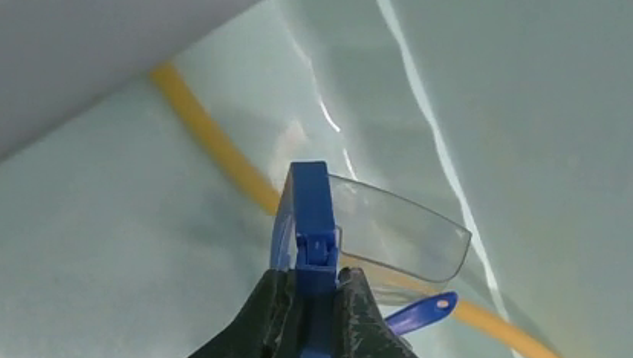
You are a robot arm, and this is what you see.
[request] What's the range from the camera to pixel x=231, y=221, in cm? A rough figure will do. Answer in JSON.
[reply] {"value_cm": 22}
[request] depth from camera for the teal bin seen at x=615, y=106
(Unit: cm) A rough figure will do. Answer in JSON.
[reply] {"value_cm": 15}
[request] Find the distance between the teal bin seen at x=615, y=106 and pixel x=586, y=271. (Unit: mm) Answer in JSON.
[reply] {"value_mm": 67}
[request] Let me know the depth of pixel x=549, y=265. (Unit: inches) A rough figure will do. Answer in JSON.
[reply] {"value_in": 8}
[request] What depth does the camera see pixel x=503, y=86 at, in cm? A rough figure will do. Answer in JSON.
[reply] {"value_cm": 18}
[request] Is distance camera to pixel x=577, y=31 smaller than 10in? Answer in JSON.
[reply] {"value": true}
